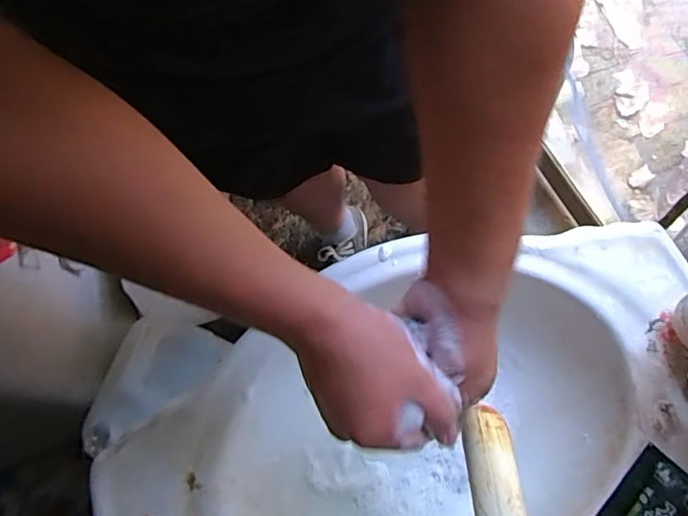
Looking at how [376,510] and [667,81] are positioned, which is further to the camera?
[667,81]

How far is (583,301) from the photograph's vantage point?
50.9cm

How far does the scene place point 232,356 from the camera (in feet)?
1.799

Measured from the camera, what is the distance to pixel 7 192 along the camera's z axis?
29.6 centimetres

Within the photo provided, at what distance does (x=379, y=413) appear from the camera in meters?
0.369

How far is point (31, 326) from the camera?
92.7 cm

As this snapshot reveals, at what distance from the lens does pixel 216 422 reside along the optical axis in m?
0.542

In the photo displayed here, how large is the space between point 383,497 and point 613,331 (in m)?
0.289

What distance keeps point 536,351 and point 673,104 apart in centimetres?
112.0

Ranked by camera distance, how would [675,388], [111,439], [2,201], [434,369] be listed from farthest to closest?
[111,439] > [675,388] > [434,369] > [2,201]

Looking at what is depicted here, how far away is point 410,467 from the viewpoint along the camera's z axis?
1.947 ft

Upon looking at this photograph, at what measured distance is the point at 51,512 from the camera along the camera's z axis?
119.3 cm

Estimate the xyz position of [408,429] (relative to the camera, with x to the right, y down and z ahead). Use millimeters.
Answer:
(48, 115, 382)

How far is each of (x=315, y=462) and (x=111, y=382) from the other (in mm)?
521

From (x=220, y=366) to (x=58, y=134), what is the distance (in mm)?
296

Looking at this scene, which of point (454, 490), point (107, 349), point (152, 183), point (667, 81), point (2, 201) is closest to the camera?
point (2, 201)

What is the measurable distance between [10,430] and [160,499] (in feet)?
1.766

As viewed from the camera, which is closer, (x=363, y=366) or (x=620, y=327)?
(x=363, y=366)

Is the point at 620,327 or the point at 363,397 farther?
the point at 620,327

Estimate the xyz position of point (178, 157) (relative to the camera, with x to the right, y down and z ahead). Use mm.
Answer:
(-98, -64, 352)

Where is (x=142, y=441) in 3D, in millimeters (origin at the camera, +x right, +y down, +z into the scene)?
(-171, 160, 546)

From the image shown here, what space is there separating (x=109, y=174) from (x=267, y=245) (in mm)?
101

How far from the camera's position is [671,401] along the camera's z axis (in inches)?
18.07
